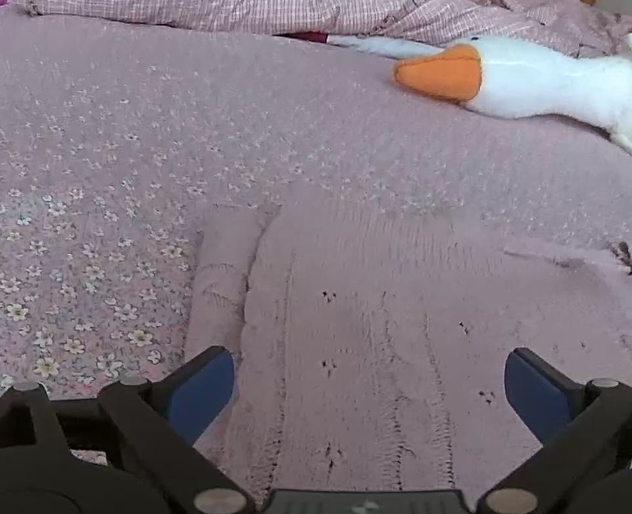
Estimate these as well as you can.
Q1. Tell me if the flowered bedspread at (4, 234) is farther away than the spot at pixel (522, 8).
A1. No.

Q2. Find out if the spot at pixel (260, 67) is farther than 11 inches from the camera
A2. Yes.

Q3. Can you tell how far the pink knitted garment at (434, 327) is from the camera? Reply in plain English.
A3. The picture puts the pink knitted garment at (434, 327) at a depth of 10.6 inches.

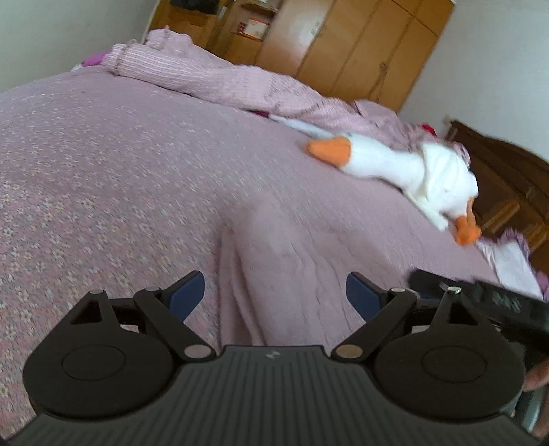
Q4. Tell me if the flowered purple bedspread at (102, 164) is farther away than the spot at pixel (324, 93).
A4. No.

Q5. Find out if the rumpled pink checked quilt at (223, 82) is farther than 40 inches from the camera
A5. No.

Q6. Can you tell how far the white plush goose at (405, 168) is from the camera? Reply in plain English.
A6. The picture puts the white plush goose at (405, 168) at a depth of 30.5 inches.

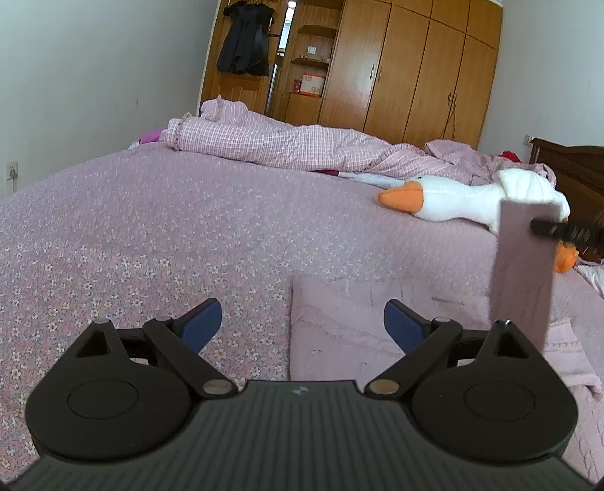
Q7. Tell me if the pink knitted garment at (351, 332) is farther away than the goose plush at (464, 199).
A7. No.

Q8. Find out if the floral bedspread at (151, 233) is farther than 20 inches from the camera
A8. No.

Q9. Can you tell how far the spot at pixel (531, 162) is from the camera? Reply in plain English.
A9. The picture puts the spot at pixel (531, 162) at a depth of 61.6 inches.

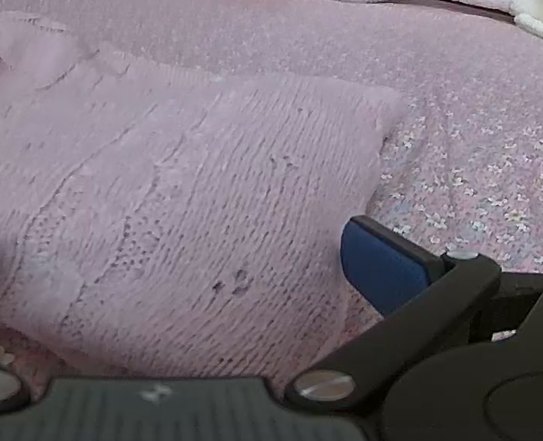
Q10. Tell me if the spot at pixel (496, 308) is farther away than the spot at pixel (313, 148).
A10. No.

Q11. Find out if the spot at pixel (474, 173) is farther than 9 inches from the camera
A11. Yes.

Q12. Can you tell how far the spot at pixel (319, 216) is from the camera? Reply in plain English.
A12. The picture puts the spot at pixel (319, 216) at a depth of 6.8 inches.

